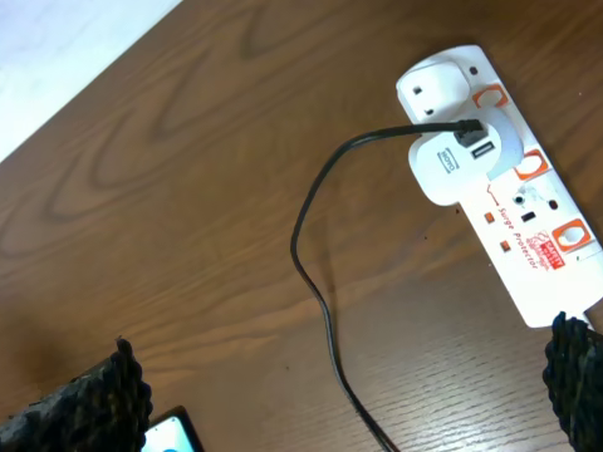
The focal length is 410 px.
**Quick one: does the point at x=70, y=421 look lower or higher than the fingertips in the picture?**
lower

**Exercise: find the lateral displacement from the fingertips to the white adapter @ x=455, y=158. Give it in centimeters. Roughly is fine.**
8 to the right

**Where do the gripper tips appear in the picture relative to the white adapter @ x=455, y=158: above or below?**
below

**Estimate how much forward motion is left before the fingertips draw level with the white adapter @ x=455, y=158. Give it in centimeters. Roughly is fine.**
19

